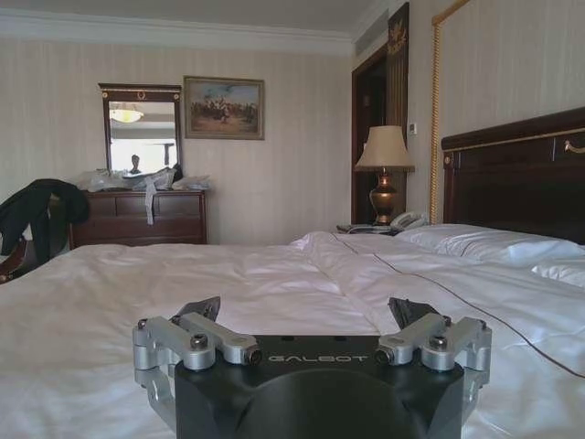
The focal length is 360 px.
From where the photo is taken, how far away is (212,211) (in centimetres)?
376.4

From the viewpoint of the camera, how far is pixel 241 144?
375.2 centimetres

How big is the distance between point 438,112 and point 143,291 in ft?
7.147

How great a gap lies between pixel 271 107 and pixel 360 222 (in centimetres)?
156.9

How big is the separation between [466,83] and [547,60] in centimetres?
54.7

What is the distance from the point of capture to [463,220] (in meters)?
2.107

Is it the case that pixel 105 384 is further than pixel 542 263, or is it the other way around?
pixel 542 263

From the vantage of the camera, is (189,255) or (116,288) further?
(189,255)

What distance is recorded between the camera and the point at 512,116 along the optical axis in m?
1.769

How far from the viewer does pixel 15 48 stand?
3.280 m

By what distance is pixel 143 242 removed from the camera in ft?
10.444

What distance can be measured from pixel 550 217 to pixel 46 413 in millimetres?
1836

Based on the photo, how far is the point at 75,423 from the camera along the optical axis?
0.454m

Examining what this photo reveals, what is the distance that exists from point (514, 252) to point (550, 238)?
0.798 ft

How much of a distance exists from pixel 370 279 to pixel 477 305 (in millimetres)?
316

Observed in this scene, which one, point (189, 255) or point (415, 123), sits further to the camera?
point (415, 123)

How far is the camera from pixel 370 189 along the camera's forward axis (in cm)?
387.8

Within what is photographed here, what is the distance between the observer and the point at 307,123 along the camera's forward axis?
12.658 ft

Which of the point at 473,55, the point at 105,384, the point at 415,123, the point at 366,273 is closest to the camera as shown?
the point at 105,384

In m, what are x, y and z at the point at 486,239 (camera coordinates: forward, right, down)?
(1.501, 0.837, 0.072)

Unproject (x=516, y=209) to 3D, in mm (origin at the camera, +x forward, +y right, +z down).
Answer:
(1720, 1106, -59)

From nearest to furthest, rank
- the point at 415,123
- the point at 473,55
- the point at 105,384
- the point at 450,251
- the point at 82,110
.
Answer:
1. the point at 105,384
2. the point at 450,251
3. the point at 473,55
4. the point at 415,123
5. the point at 82,110

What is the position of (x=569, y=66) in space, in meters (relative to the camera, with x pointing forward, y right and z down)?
(1.475, 1.165, -0.648)
